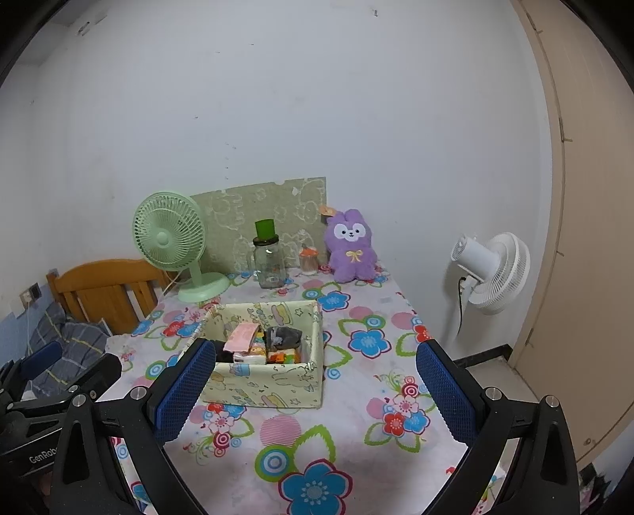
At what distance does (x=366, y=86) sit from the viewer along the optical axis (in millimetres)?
578

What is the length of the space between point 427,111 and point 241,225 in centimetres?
72.3

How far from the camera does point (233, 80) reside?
21.48 inches

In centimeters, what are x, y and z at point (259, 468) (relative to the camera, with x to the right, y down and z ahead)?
(-7.0, 24.6, 22.5)

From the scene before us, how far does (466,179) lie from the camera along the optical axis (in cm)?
70.5

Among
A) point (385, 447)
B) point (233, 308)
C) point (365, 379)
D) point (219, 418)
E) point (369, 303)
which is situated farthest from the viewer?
point (369, 303)

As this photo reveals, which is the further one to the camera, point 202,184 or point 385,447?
point 202,184

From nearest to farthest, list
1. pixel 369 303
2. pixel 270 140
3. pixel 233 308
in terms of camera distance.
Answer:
pixel 233 308 < pixel 369 303 < pixel 270 140

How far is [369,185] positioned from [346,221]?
146 mm

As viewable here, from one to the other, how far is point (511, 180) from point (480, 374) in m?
1.02

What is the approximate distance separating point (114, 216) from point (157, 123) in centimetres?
38.9

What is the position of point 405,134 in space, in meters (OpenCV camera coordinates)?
(0.286, -0.432, 0.647)

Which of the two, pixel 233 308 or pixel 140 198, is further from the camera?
pixel 140 198

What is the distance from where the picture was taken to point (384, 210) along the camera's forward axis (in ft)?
2.45

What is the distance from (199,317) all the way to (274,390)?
0.36 m

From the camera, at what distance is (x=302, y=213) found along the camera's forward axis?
741 mm

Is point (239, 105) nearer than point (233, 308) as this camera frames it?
No

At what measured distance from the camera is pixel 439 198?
0.73 metres

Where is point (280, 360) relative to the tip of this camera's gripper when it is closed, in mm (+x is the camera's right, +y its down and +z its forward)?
(-54, 100, 224)

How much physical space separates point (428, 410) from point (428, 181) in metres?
0.69

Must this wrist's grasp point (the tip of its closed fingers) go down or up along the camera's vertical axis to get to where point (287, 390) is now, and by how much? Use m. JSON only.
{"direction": "down", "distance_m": 0.120}

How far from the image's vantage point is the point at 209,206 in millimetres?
710

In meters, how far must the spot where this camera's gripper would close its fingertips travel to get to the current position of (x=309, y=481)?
0.23

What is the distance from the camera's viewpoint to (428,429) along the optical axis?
0.25m

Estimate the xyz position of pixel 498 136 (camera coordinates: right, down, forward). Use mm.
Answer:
(703, -520, 628)

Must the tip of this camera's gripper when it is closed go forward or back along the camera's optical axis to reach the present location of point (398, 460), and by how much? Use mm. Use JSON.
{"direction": "forward", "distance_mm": 91}

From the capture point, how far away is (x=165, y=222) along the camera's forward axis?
497 mm
